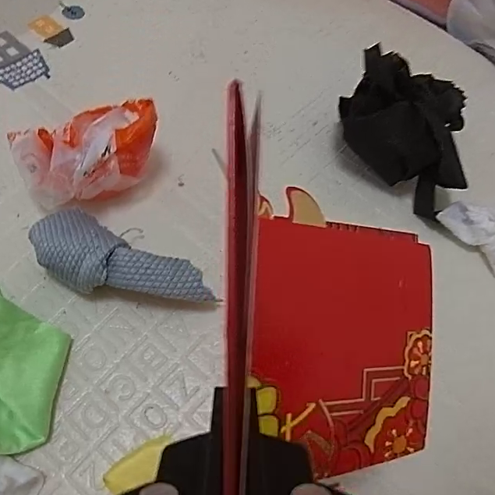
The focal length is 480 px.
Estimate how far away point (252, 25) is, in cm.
43.6
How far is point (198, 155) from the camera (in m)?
0.350
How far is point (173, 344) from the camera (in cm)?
28.2
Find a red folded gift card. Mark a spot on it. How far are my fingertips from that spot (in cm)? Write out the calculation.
Where the fingertips would meet: at (234, 407), depth: about 13.1 cm
Red folded gift card: at (341, 340), depth: about 15.4 cm
Ahead = object depth - fingertip depth = 15.4 - 13.1 = 2.3 cm
Right of the fingertips: about 3.5 cm
Down from the fingertips: about -1.6 cm
Straight-line distance = sqrt(ahead^2 + right^2 + down^2) = sqrt(2.3^2 + 3.5^2 + (-1.6)^2) = 4.5 cm
